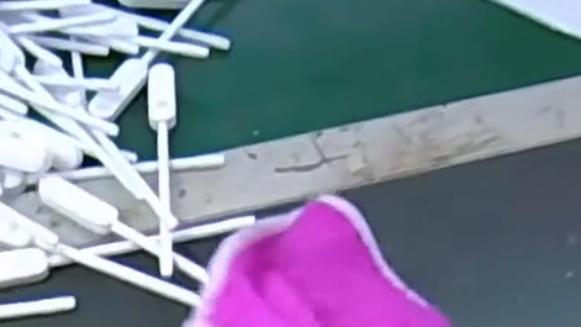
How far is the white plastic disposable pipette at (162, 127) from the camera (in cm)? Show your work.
Edges: (162, 63), (161, 274)
Actual size ≈ 10.6 cm
Apparent size = √((162 - 161)² + (274 - 63)²) = 211 px
Focal length ≈ 910 px
Depth = focal length · actual size / apparent size = 910 · 10.6 / 211 = 45.7 cm
